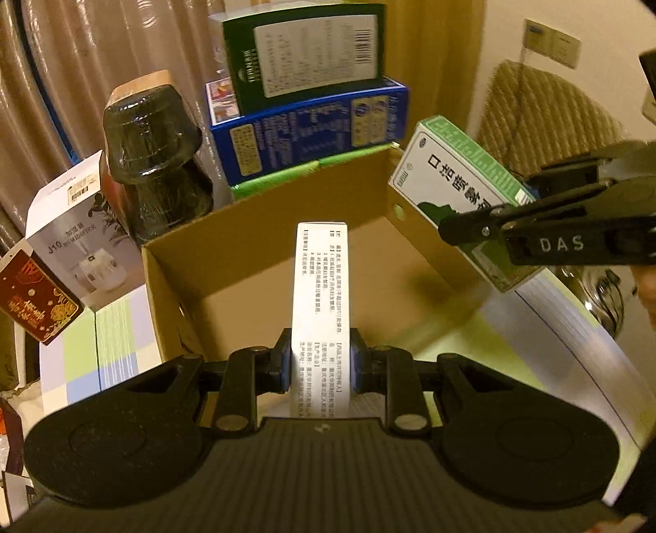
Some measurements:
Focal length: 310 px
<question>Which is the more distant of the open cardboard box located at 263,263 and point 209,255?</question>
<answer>open cardboard box located at 263,263</answer>
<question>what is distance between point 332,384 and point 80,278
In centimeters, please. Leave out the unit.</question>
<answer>41.1</answer>
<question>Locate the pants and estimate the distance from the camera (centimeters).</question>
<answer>Pants not found.</answer>
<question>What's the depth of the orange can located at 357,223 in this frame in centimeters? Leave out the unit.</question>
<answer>Not in frame.</answer>
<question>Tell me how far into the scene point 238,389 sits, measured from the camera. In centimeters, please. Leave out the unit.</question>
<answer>7.5</answer>
